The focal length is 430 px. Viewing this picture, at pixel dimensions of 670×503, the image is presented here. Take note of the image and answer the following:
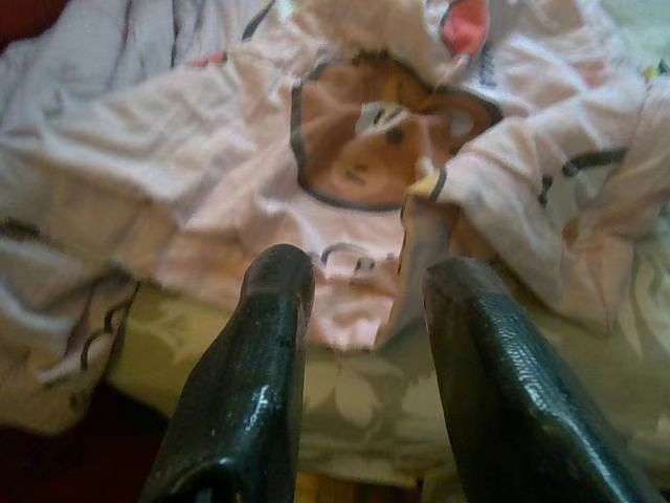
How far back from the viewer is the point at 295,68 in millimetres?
371

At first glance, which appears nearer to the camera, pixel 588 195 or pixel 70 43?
pixel 588 195

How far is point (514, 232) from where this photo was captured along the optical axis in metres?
0.241

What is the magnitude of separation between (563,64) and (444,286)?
40.7 centimetres

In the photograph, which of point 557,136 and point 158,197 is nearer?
point 557,136

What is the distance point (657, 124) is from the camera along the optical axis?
0.255 m

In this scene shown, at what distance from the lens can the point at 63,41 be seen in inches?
14.65

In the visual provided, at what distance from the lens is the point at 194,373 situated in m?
0.064

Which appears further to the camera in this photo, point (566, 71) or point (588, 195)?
point (566, 71)

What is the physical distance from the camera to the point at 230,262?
30.7 centimetres

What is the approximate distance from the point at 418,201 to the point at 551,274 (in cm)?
10.7

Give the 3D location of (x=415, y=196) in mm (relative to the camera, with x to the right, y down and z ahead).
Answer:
(44, -30, 229)

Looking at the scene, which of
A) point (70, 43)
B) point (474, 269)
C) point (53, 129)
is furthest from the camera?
point (70, 43)

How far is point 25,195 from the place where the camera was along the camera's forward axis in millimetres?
265

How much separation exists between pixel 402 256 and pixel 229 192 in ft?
0.479

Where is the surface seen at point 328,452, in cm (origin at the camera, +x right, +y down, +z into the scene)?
(-0.5, 18.2, 37.9)

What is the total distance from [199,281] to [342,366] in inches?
4.76

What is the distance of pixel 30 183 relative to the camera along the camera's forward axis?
0.870ft

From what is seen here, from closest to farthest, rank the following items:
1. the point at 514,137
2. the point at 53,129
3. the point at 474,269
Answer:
the point at 474,269 < the point at 514,137 < the point at 53,129

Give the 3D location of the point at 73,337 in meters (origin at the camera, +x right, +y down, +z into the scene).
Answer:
(-0.183, 0.061, 0.294)

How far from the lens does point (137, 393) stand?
0.339 metres

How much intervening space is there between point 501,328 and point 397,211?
265 mm

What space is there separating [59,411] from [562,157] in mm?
388
